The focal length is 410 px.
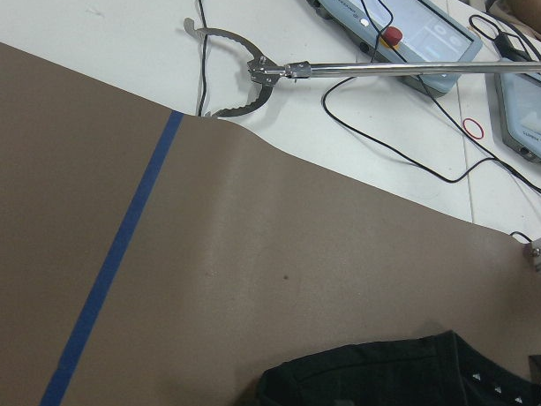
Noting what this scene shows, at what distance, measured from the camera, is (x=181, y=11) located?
0.576 meters

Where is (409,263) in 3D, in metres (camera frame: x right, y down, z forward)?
(0.120, 0.053, 0.358)

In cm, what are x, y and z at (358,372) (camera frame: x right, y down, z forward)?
(6.2, 11.8, 28.7)

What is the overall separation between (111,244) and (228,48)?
0.383 metres

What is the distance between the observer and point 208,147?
1.126 ft

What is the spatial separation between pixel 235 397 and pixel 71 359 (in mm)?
100

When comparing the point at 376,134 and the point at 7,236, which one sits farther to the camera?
the point at 376,134

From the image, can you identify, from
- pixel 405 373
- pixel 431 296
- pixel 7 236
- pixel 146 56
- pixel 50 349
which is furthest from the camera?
pixel 146 56

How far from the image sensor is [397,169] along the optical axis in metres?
0.573

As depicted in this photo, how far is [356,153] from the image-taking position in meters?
0.560

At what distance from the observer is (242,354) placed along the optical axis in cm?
27.3

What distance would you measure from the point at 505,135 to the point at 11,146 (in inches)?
27.65

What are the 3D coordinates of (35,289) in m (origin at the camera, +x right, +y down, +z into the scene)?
(-0.143, 0.052, 0.249)

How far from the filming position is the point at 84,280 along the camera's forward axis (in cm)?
26.1

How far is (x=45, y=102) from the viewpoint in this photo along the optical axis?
0.313 metres

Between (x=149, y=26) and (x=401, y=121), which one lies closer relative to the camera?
(x=149, y=26)

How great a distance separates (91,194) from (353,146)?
0.372m

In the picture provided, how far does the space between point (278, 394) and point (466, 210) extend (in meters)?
0.435

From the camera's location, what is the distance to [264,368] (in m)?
0.274

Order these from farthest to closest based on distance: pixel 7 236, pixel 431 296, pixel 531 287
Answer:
pixel 531 287
pixel 431 296
pixel 7 236

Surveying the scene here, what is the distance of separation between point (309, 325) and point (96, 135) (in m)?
0.215

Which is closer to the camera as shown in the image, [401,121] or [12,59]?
[12,59]

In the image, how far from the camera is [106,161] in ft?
1.004
